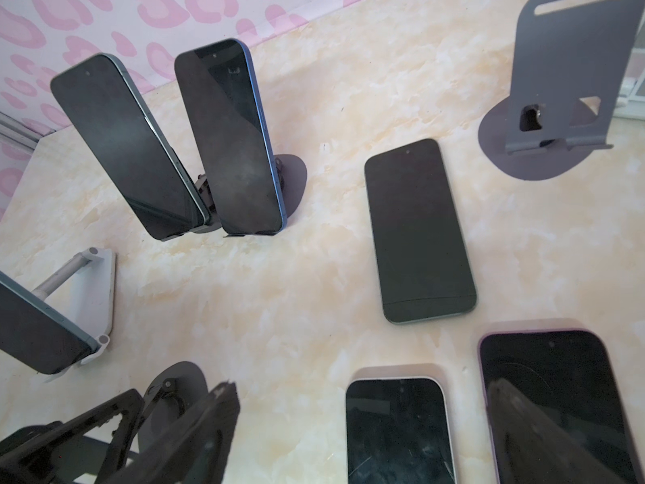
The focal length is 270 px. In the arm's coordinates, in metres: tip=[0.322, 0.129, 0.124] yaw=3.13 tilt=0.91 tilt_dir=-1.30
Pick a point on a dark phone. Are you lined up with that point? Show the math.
Dark phone: at (213, 69)
Where the gripper would land if lowered vertically: (409, 380)
Gap right in the image ≈ -0.123 m
Gap up in the image ≈ 0.213 m
Image right, in the arm's axes = (cos(yaw), sin(yaw)) = (cos(3.13), sin(3.13)) = (-1.000, 0.012)
Image up, in the arm's axes = (-sin(yaw), cos(yaw)) = (-0.012, -1.000)
Move = gap right × image right + gap up × image up = -0.123 × (-1.000, 0.012) + 0.213 × (-0.012, -1.000) = (0.120, -0.214) m
Target = tip + move = (0.322, 0.129) + (0.120, -0.214) = (0.442, -0.085) m
Distance to move = √(0.120² + (-0.214)²) = 0.245 m
Lined up (within 0.02 m)? 0.245 ≥ 0.02, so no
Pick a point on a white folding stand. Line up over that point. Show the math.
White folding stand: at (92, 263)
Where the gripper would land if lowered vertically: (409, 380)
Gap right in the image ≈ -0.393 m
Gap up in the image ≈ 0.121 m
Image right, in the arm's axes = (cos(yaw), sin(yaw)) = (cos(3.13), sin(3.13)) = (-1.000, 0.012)
Image up, in the arm's axes = (-sin(yaw), cos(yaw)) = (-0.012, -1.000)
Move = gap right × image right + gap up × image up = -0.393 × (-1.000, 0.012) + 0.121 × (-0.012, -1.000) = (0.392, -0.126) m
Target = tip + move = (0.322, 0.129) + (0.392, -0.126) = (0.714, 0.003) m
Distance to move = √(0.392² + (-0.126)²) = 0.412 m
Lined up already (within 0.02 m)? 0.412 ≥ 0.02, so no
